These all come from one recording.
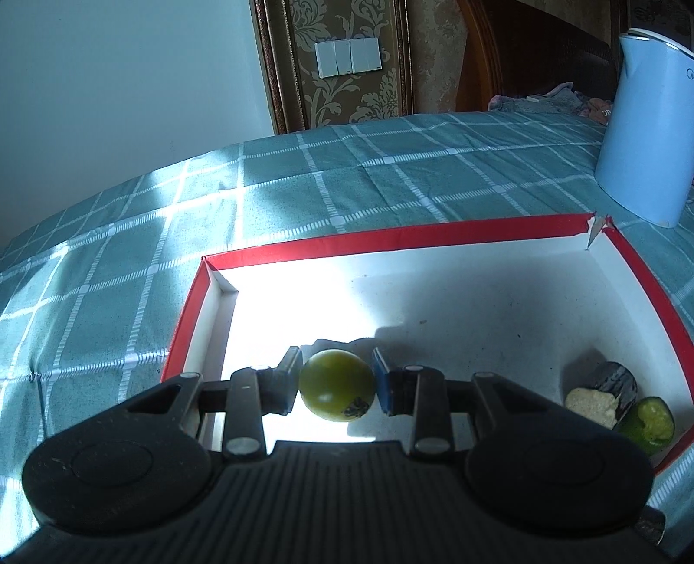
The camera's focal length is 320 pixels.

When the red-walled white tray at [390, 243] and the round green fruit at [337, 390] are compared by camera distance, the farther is the red-walled white tray.
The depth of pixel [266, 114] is 68.7 centimeters.
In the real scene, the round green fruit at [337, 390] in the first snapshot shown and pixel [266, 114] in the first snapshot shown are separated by 72.5 centimeters, point to point.
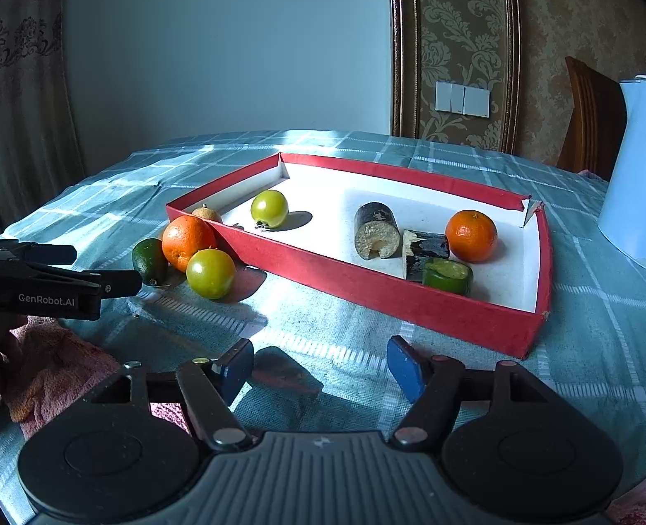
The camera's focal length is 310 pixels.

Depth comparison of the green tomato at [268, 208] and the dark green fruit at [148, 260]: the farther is the green tomato.
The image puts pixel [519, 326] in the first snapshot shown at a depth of 18.1 centimeters.
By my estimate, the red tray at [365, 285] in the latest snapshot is 17.9 centimeters from the camera.
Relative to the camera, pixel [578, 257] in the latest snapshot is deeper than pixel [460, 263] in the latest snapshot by 5.8 centimeters.
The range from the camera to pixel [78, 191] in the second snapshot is 48.5 centimeters.
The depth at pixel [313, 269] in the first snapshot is 22.1 centimeters.
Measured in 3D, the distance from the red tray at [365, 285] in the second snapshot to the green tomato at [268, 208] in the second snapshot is 12.6 centimeters.
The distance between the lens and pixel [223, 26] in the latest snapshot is 72.9 centimeters.
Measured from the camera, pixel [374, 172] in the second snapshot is 34.1 centimeters away.
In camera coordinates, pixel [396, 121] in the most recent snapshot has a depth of 80.4 centimeters.
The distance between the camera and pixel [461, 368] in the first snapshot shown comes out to 16.7 centimeters.
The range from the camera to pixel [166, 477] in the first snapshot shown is 4.5 centimeters.
